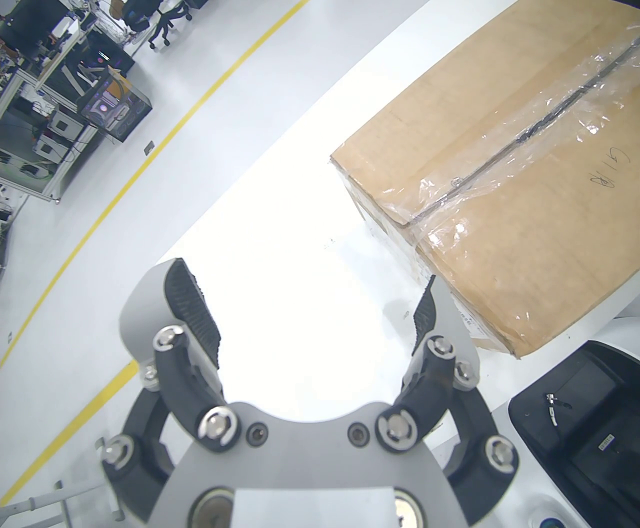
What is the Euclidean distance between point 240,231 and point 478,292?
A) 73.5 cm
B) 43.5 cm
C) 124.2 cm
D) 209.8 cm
B)

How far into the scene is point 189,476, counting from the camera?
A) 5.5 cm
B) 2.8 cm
A)

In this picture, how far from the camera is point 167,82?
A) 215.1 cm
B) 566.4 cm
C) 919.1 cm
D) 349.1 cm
A)

